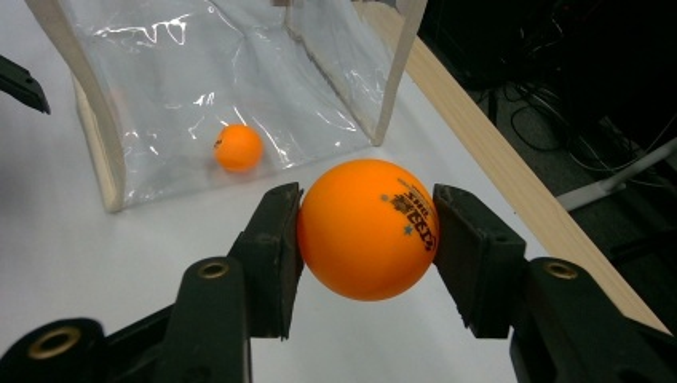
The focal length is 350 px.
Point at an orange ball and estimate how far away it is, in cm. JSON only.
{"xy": [368, 233], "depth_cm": 8.2}
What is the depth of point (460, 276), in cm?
8.3
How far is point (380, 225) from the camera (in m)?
0.08
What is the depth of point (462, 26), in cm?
147.1
